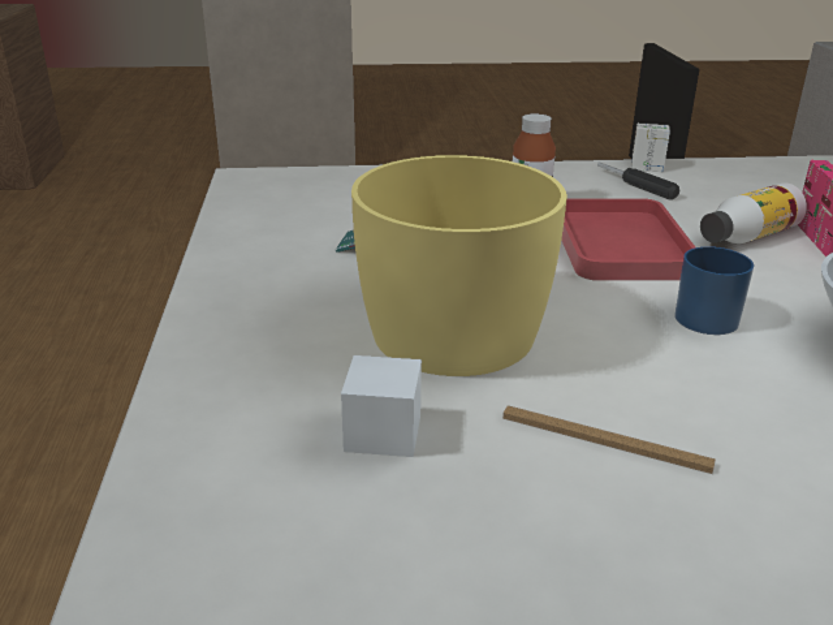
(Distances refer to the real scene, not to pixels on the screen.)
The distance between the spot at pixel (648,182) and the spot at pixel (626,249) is 18.1 centimeters.
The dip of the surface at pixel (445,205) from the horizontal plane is 86 degrees.
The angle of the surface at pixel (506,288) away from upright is 4 degrees.
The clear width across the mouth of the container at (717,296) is 5.2 centimeters.
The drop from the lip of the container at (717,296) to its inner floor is 5.3 centimeters.
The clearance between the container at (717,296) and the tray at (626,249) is 4.7 centimeters.
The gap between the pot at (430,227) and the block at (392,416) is 4.4 centimeters.
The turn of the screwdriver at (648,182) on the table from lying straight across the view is 55 degrees.
